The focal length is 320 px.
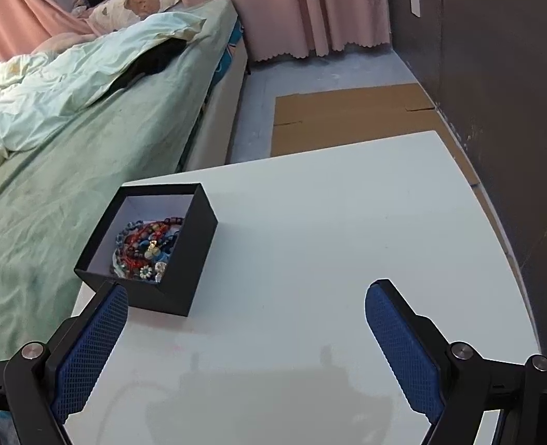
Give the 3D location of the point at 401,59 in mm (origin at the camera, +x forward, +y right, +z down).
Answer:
(1419, 686, -825)

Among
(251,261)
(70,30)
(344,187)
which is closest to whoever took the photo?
(251,261)

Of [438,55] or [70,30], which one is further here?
[70,30]

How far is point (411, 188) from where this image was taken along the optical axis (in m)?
0.316

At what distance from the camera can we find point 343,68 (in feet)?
4.779

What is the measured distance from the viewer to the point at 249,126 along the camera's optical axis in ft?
4.183

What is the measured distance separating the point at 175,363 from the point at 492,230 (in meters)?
0.312

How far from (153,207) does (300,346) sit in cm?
21.6

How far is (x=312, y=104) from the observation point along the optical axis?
1.285m

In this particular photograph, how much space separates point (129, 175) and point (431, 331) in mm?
479

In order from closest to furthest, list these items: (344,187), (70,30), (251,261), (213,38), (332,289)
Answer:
1. (332,289)
2. (251,261)
3. (344,187)
4. (213,38)
5. (70,30)

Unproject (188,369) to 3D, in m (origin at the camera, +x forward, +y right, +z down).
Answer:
(0.241, -0.068, 0.124)

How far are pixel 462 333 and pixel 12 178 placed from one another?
83.3 centimetres

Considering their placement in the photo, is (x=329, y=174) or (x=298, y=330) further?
(x=329, y=174)

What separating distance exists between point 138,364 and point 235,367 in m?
0.090

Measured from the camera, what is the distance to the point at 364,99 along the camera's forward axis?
1.238m

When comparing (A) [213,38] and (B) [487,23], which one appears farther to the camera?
(A) [213,38]

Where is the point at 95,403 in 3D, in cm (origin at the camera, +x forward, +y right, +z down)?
(22.3, -15.5, 16.9)

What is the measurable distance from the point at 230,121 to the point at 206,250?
34.28 inches

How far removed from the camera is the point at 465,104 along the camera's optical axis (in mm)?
854

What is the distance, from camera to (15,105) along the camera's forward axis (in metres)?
0.765

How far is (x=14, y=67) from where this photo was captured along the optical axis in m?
0.997

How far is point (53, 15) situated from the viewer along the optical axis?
4.170 feet
